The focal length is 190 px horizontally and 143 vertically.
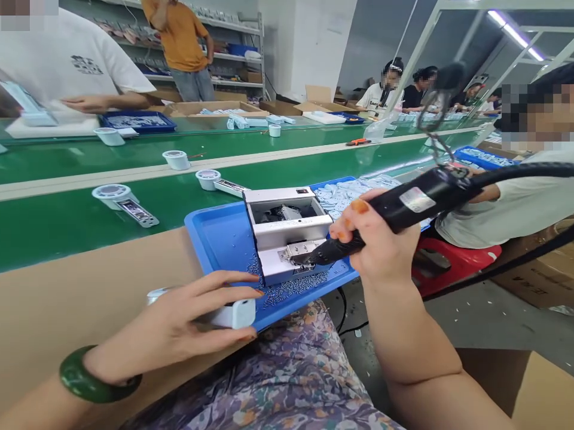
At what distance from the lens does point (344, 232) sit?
0.568 feet

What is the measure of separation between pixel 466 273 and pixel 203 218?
1117 millimetres

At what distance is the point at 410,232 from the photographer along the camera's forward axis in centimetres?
15.3

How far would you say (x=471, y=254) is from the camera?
776mm

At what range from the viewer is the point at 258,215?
35.9 cm

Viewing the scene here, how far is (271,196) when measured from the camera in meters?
0.335

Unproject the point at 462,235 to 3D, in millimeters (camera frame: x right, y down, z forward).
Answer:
(753, 120, 697)

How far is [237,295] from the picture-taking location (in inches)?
8.78

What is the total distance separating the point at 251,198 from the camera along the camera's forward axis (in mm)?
331

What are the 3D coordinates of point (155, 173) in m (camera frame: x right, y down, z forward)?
(-0.352, -0.150, 0.593)

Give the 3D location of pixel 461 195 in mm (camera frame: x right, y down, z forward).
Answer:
(111, -17, 103)

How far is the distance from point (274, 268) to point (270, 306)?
9.4cm

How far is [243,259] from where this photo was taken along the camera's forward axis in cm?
39.6

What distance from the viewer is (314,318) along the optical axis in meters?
0.432
